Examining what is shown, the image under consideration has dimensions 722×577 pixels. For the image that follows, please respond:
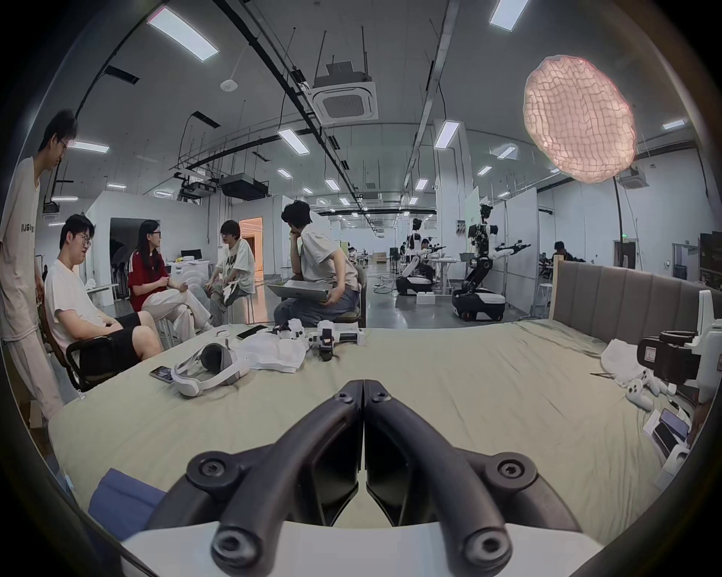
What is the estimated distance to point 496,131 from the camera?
4531 millimetres

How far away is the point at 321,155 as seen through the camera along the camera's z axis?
600.7cm

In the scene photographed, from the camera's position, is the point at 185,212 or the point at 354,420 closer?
the point at 354,420

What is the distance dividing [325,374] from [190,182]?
26.339 ft

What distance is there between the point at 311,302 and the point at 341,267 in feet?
1.002

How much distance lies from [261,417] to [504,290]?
3828 mm

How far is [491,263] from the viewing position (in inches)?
97.48

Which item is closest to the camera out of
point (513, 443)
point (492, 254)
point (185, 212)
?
point (513, 443)

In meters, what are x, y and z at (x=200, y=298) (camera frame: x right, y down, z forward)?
(-1.909, 0.111, 2.073)

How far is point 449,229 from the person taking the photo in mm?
5459

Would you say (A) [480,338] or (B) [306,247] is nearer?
(A) [480,338]

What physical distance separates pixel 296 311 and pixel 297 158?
22.580 ft

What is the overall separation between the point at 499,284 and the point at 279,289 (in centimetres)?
361.1

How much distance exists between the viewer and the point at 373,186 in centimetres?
762.2

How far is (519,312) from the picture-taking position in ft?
8.485

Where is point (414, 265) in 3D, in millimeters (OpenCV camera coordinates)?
(1069, -477, 4167)

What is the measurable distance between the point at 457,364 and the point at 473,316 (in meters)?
2.105

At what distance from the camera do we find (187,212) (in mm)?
5362

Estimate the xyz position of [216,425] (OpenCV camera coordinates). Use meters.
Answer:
(-0.335, 0.316, 0.349)

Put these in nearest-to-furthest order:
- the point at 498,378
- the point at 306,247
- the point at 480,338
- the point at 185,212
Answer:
the point at 498,378 < the point at 480,338 < the point at 306,247 < the point at 185,212

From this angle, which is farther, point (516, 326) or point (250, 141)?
point (250, 141)

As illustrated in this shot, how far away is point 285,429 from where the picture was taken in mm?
380

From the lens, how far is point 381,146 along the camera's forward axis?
593.1 centimetres
